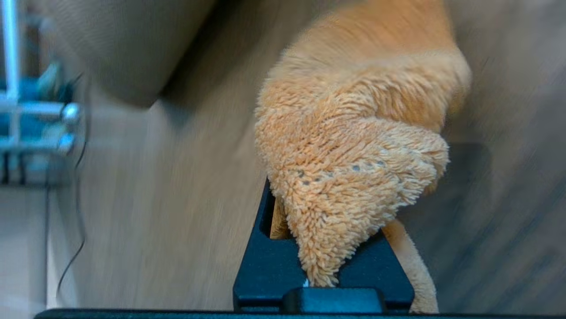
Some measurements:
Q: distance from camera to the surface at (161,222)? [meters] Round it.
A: 0.49 meters
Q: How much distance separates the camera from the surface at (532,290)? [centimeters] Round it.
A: 14 centimeters
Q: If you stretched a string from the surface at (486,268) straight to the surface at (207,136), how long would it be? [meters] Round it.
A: 0.32 meters
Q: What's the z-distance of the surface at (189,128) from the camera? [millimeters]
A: 408 millimeters
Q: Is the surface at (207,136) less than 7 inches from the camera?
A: No
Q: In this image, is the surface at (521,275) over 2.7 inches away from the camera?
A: Yes
